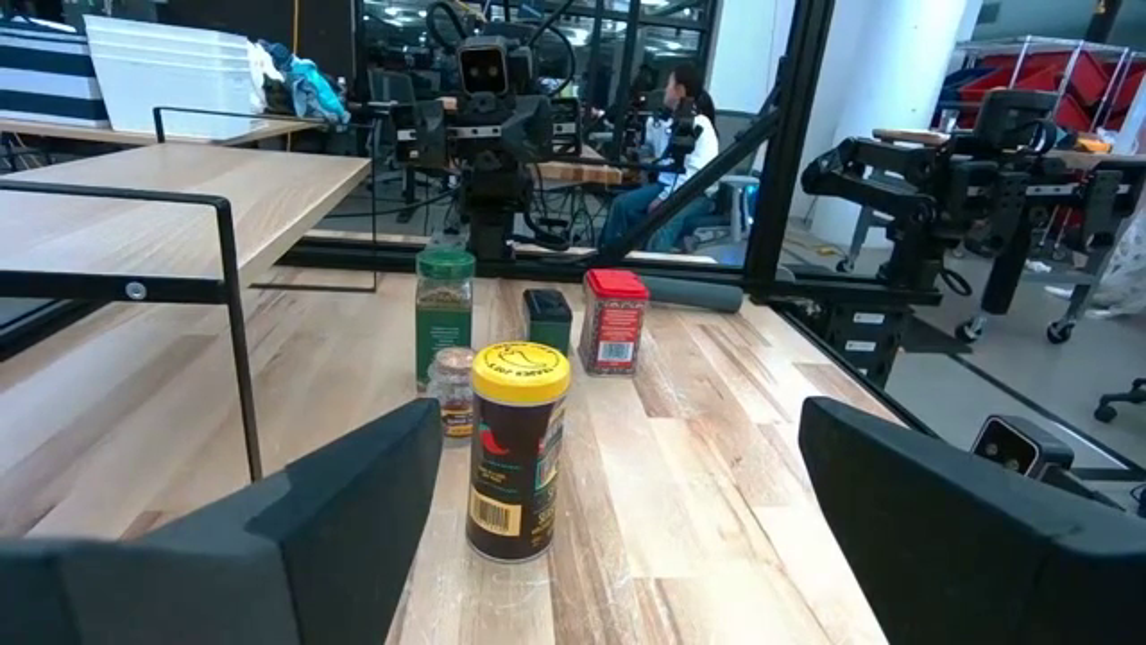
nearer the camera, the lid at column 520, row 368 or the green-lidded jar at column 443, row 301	The lid
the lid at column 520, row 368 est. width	5 cm
